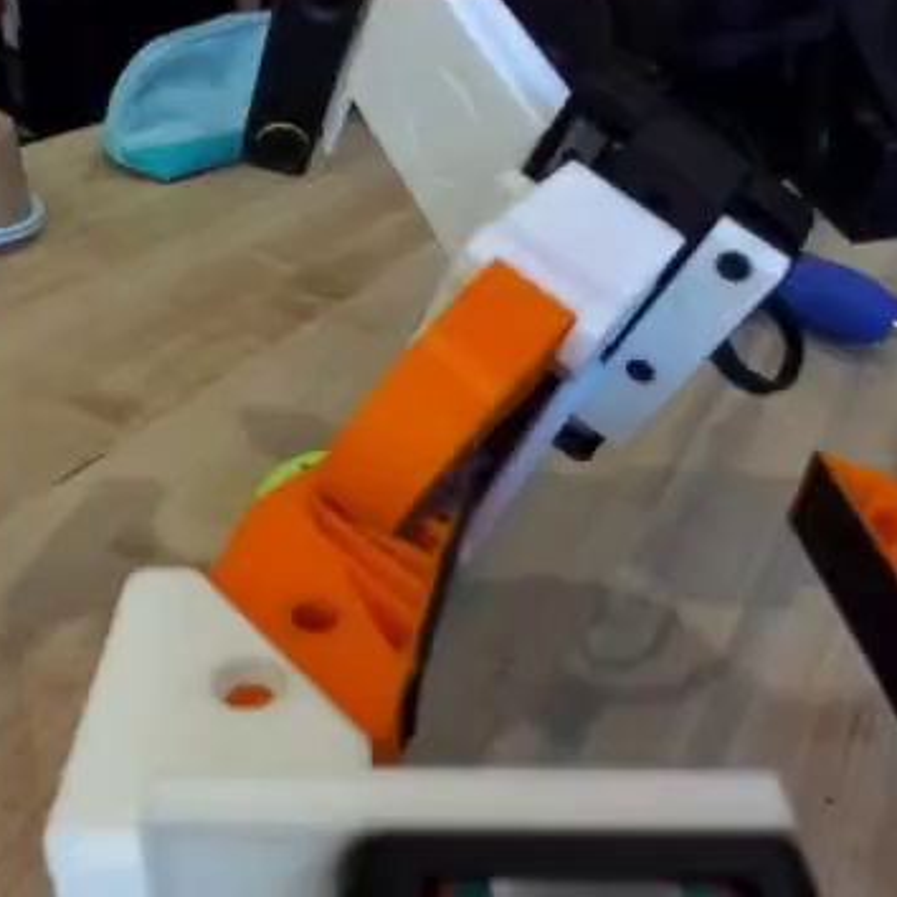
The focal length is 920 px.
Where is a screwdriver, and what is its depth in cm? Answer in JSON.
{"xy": [847, 310], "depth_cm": 58.9}
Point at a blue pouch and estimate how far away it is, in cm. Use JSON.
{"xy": [183, 89], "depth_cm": 68.0}
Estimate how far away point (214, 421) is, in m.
0.47
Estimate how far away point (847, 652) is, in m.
0.39
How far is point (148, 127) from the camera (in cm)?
67.6
